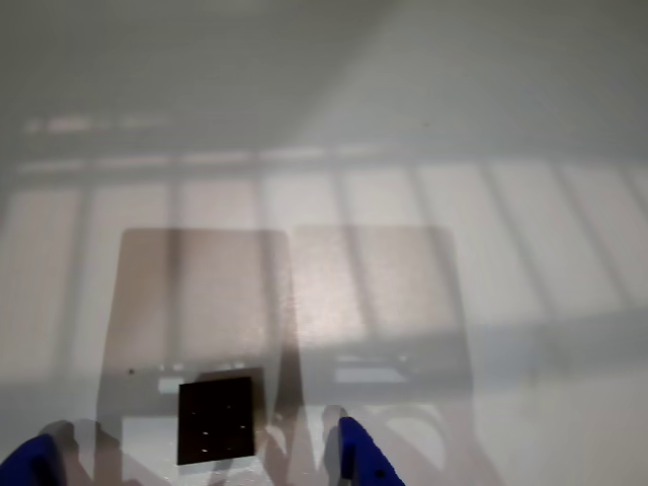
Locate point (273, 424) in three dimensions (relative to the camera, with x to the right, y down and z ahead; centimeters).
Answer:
(-1.4, 5.2, 10.4)

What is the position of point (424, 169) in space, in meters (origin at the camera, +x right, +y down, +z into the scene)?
(0.042, -0.032, 0.143)

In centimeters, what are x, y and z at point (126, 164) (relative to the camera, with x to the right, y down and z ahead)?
(-7.7, -3.3, 13.9)

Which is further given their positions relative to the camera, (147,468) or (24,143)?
(24,143)

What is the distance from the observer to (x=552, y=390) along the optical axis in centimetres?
11.1

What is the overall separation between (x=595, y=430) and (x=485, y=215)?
0.254 feet

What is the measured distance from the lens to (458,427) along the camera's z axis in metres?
0.105

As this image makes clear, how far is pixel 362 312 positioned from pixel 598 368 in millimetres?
79

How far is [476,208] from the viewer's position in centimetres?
13.6

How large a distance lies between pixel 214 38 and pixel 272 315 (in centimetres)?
13.9

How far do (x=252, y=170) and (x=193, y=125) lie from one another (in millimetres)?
35

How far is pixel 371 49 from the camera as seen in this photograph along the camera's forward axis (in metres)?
0.170

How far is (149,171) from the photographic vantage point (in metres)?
0.138

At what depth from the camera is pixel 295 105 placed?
15.4cm

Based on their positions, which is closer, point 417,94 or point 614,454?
point 614,454

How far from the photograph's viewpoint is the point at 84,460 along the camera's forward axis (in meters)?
0.098

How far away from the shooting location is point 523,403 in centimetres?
10.9

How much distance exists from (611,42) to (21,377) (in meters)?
0.296

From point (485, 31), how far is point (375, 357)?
17.3cm

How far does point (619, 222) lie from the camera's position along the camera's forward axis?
136 millimetres
